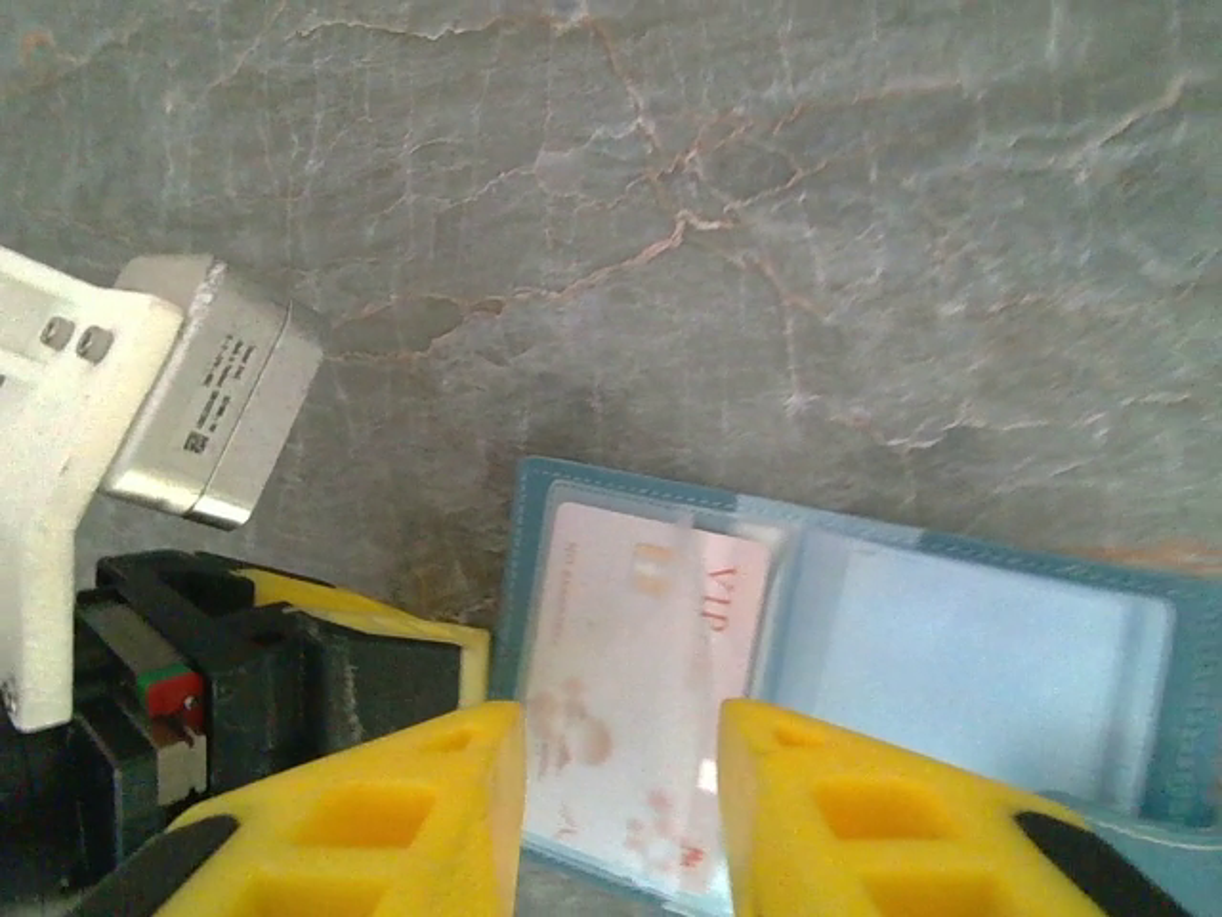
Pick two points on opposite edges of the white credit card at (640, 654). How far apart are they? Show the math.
True size ≈ 8.7 cm
Opposite edges: (606, 866), (662, 523)
Size in the image = √((662 - 606)² + (866 - 523)²) = 348 px
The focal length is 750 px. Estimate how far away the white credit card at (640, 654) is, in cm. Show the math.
Depth = focal length × true size / size in the image = 750 × 8.7 / 348 = 18.7 cm
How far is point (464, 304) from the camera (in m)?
0.211
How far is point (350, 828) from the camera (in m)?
0.073
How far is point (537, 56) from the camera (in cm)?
20.4
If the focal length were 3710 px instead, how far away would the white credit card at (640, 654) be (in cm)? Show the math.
Depth = focal length × true size / size in the image = 3710 × 8.7 / 348 = 92.7 cm
